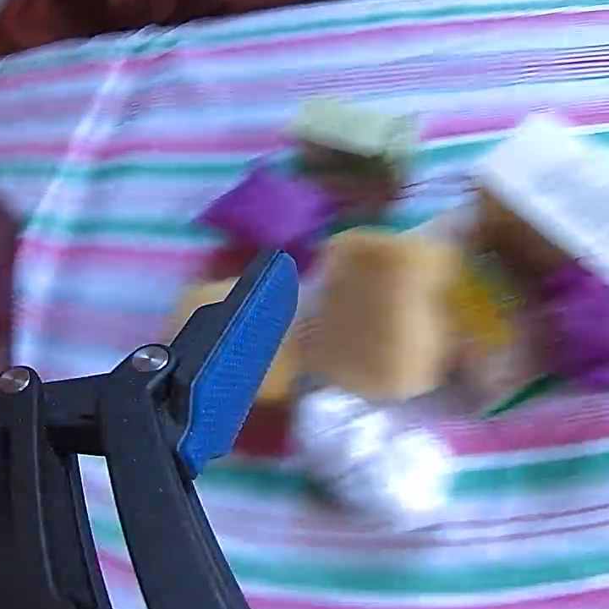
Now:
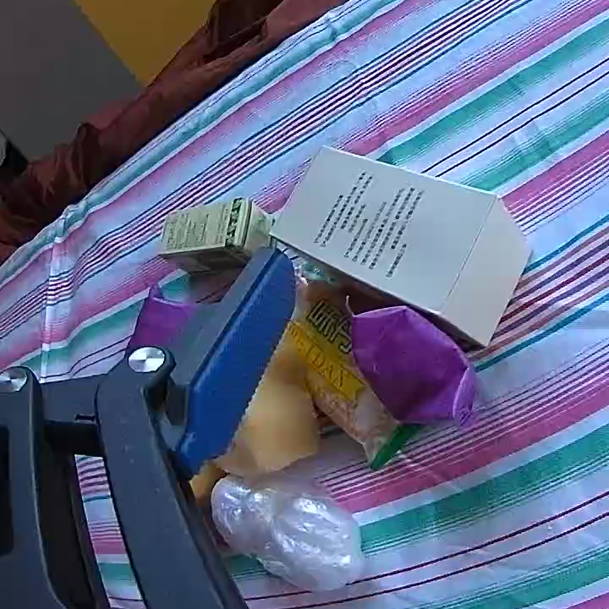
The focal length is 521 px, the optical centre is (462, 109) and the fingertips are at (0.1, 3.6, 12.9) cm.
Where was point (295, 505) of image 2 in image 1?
[398, 438]
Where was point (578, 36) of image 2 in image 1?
out of view
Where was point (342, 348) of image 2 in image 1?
[498, 296]
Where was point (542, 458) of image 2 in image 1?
out of view
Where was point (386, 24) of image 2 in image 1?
[567, 23]
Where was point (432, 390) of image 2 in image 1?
out of view
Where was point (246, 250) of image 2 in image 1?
[392, 170]
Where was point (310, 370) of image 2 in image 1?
[457, 308]
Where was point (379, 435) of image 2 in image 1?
[507, 386]
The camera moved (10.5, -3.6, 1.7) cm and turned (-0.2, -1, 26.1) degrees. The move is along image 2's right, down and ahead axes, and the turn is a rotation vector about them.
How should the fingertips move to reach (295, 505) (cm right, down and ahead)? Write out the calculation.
Same point in image 1: (398, 438)
Lens distortion: too large to triangulate
Estimated depth ≈ 15.4 cm
Right of the camera ≈ -6.6 cm
Down from the camera ≈ 15.7 cm
From the fingertips = (right, down, depth) - fingertips = (-6.6, 15.7, 15.4) - (0.1, 3.6, 12.9) = (-6.7, 12.1, 2.5) cm
Would closing now pinch that exact spot? no
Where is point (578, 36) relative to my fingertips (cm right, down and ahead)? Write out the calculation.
Same point in image 1: out of view, so can't triangulate
Estimated depth ≈ 29.3 cm
Right of the camera ≈ 6.7 cm
Down from the camera ≈ -4.2 cm
From the fingertips = (right, down, depth) - fingertips = (6.7, -4.2, 29.3) - (0.1, 3.6, 12.9) = (6.6, -7.8, 16.4) cm
Would closing now pinch that exact spot? no
